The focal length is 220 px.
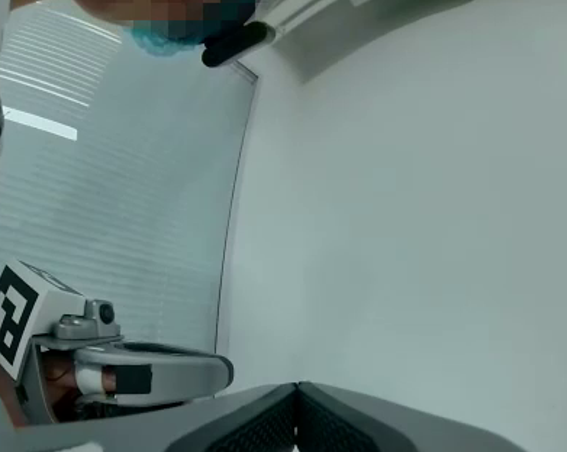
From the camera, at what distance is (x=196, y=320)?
524 millimetres

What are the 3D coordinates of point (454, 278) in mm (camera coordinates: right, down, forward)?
(397, 104, 412)

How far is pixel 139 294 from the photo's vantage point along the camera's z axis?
1.504 feet

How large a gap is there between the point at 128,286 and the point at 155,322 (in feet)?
0.355

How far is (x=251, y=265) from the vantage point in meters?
0.670

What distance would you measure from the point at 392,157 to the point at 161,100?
29.20 inches

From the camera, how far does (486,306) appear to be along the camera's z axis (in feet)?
1.109

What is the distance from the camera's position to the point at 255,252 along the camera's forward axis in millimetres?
696

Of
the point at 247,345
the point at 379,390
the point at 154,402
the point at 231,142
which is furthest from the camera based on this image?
the point at 231,142

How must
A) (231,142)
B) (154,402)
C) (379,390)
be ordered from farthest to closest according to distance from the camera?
(231,142)
(379,390)
(154,402)

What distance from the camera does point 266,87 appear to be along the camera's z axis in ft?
3.258

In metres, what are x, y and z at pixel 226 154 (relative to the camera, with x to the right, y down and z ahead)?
(-0.191, -0.247, 0.754)

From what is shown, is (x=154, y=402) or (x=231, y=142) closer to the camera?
(x=154, y=402)

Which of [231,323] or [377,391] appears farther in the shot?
[231,323]

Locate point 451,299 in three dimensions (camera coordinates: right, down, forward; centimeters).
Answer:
(38.7, 15.0, 39.9)

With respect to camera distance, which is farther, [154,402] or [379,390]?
[379,390]

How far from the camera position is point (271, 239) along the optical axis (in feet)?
2.471

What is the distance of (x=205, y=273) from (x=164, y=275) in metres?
0.111

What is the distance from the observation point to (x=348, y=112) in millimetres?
888

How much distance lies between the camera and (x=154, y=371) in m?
0.100

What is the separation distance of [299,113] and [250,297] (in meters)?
0.947

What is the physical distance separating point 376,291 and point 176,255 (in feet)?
1.788

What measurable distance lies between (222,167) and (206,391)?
700mm
